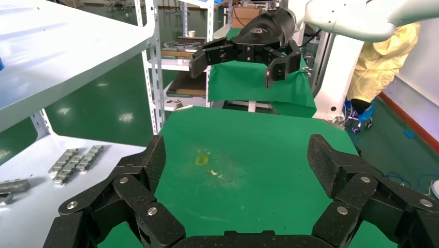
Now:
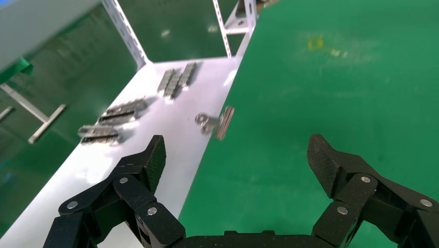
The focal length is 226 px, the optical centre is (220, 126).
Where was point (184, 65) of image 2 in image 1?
[90, 147]
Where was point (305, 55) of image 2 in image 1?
[190, 170]
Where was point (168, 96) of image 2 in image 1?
[59, 180]
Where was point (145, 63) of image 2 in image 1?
[48, 133]
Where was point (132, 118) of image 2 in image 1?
[3, 202]
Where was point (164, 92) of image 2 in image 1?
[56, 173]
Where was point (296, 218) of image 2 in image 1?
out of view
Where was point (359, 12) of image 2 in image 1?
[242, 137]
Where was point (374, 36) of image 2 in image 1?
[245, 163]
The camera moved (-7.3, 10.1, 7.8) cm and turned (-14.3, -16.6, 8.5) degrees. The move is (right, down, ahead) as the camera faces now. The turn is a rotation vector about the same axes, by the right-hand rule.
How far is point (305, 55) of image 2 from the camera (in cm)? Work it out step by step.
Match in image 1: (190, 170)
Lens distortion: small
Without the rotation = (190, 170) rotated by (14.3, 16.6, -8.5) degrees = (259, 112)
Disparity in y = 112 - 55 = 57 px
Pixels from centre = 112 - 126 = -14 px
Depth = (focal length × move down - pixels from centre × move ahead) / disparity = (226 × 10.1 - (-14) × 7.8) / 57 = (2282.6 - (-109.2)) / 57 = 2391.8 / 57 = 42.0 cm
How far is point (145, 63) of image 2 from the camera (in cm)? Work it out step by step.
Match in image 1: (48, 133)
Lens distortion: small
Without the rotation = (48, 133) rotated by (14.3, 16.6, -8.5) degrees = (132, 97)
Disparity in y = 97 - 63 = 34 px
Pixels from centre = 97 - 126 = -29 px
Depth = (focal length × move down - pixels from centre × move ahead) / disparity = (226 × 10.1 - (-29) × 7.8) / 34 = (2282.6 - (-226.2)) / 34 = 2508.8 / 34 = 73.8 cm
